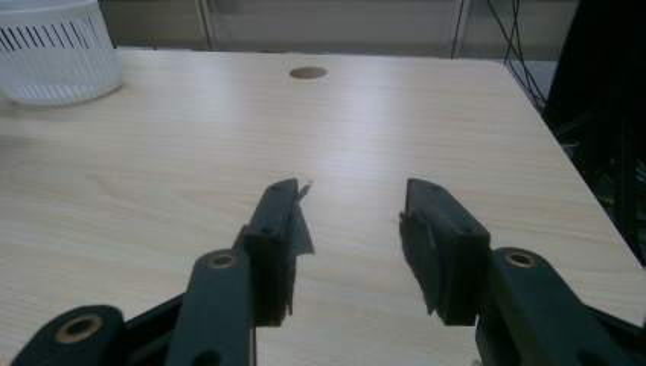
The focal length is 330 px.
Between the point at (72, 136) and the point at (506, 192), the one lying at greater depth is the point at (72, 136).
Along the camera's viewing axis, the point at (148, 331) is 0.061 meters out.
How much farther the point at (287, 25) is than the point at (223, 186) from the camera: 1.341 meters.
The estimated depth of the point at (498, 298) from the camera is 0.062 meters.
